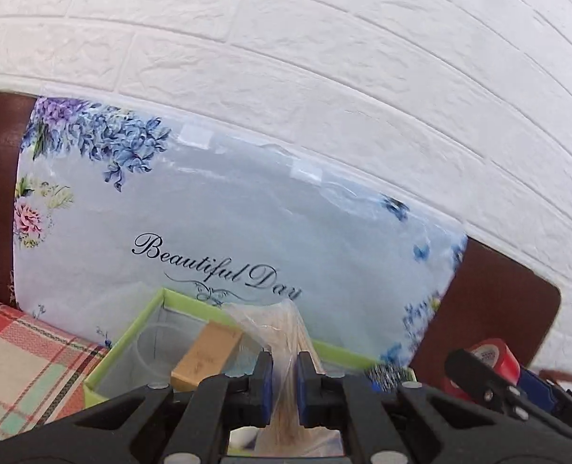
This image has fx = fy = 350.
**Question:** How far away from the viewer does the spot at column 124, row 109 sit?
**Answer:** about 303 mm

**Question:** Could you estimate how far the green box @ column 120, row 347 is from the camera? Not visible? Then just say can't see it.
**Answer:** about 236 mm

**Question:** depth of the spot at column 280, row 72
**Answer:** about 316 mm

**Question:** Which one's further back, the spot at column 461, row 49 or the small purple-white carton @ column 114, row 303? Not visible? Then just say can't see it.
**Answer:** can't see it

